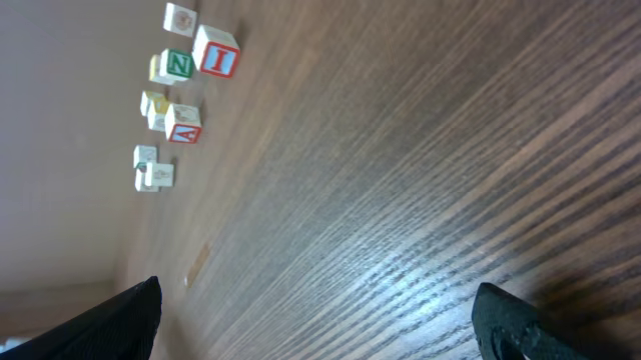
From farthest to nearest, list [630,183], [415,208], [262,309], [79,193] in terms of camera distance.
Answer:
[79,193], [262,309], [415,208], [630,183]

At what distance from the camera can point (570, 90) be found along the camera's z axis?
0.295ft

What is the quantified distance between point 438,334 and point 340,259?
58mm

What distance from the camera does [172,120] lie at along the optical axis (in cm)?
33.4

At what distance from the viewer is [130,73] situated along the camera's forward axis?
53.4 centimetres

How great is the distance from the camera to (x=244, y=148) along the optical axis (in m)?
0.259

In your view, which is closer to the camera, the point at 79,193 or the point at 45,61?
the point at 45,61

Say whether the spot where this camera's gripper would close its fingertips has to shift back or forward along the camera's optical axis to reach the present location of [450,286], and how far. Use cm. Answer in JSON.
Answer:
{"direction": "forward", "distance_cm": 2.1}

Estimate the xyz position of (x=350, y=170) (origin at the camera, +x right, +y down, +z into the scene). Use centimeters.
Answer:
(1.6, -0.4, 16.0)

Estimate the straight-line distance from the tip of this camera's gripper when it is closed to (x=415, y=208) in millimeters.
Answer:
57

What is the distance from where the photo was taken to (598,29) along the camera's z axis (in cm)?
8.6

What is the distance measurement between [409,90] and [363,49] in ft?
0.126

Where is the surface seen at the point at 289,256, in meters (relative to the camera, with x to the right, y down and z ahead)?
(-0.017, 0.047, 0.199)

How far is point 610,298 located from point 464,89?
74mm

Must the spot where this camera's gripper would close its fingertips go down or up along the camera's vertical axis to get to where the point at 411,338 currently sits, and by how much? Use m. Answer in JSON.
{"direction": "down", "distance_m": 0.028}

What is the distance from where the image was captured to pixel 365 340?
14.6cm

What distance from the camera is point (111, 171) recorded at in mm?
674

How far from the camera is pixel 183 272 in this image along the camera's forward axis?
0.375 m

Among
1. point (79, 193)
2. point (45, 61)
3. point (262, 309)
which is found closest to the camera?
point (262, 309)

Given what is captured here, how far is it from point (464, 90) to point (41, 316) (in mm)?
1149

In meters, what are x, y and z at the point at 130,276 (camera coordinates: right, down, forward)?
(-0.392, 0.204, 0.677)

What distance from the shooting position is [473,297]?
0.356 ft

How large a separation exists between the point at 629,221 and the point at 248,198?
0.212 metres

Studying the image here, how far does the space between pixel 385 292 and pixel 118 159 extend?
0.680 meters

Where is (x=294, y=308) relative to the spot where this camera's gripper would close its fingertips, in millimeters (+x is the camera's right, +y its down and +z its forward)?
(-13, 42, 97)

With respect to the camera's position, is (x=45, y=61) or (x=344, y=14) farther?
(x=45, y=61)

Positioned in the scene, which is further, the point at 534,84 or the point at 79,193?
the point at 79,193
